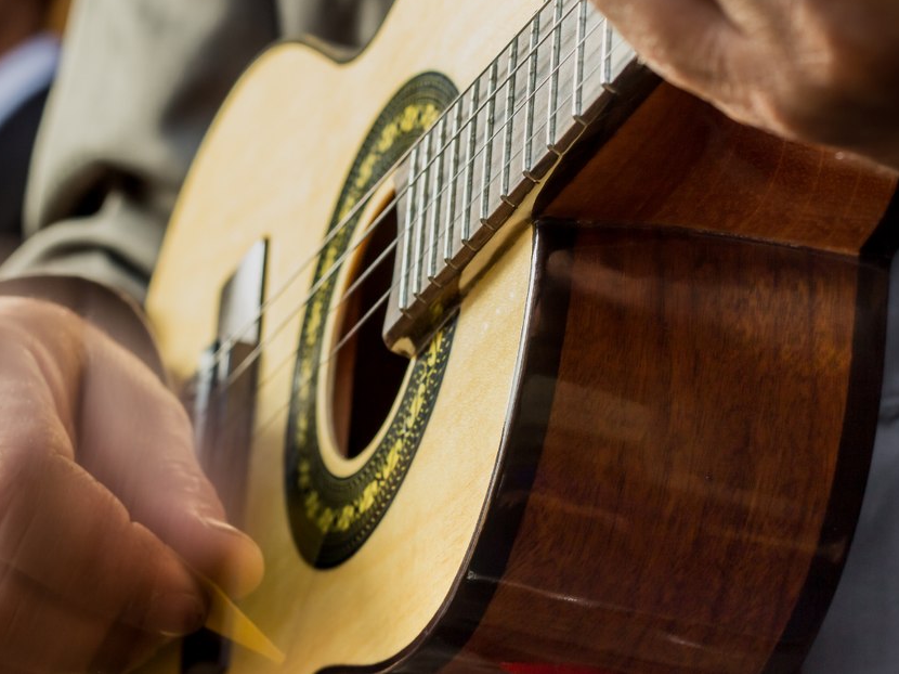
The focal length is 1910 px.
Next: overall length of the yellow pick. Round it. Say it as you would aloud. three centimetres
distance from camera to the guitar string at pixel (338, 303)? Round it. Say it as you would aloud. forty-eight centimetres
